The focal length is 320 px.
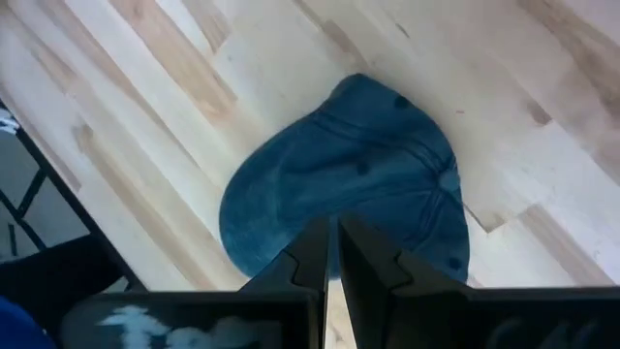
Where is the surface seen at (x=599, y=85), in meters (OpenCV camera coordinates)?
(0.205, -0.061, 0.220)

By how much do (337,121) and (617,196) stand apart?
214mm

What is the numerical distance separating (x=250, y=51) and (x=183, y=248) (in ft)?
0.776

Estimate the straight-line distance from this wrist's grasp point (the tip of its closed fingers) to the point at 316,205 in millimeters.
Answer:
144

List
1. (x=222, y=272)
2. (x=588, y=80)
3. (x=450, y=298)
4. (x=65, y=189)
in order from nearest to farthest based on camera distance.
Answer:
(x=450, y=298) < (x=588, y=80) < (x=222, y=272) < (x=65, y=189)

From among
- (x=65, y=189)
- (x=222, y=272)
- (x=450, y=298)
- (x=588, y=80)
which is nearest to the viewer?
(x=450, y=298)

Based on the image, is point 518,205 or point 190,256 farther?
point 190,256

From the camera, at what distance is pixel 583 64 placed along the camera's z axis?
22.0 centimetres

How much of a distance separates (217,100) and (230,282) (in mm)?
203

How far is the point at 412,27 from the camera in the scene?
0.820 ft

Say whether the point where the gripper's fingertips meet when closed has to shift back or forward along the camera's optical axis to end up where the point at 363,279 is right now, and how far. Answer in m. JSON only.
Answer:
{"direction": "back", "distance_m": 0.033}

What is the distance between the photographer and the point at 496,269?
262 millimetres

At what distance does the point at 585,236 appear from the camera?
0.790 ft

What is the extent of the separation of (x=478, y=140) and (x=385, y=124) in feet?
0.254

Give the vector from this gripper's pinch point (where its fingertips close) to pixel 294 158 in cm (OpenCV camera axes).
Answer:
(-2.1, -3.0, 14.4)

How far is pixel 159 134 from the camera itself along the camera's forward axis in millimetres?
352

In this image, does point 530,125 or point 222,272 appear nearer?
point 530,125

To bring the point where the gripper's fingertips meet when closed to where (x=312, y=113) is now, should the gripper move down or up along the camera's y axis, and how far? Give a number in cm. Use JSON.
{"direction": "up", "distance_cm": 6.7}

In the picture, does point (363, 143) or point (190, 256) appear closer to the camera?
point (363, 143)

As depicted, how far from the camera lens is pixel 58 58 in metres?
0.382

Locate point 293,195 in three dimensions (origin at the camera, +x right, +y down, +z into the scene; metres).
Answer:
(-0.012, 0.018, 0.256)

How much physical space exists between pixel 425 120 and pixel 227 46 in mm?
198

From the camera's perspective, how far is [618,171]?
0.228 meters

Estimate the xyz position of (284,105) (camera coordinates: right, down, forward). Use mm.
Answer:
(-22, -63, 297)

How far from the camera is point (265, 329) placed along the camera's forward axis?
3.7cm

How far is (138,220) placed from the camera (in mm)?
390

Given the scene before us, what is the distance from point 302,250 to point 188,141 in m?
0.300
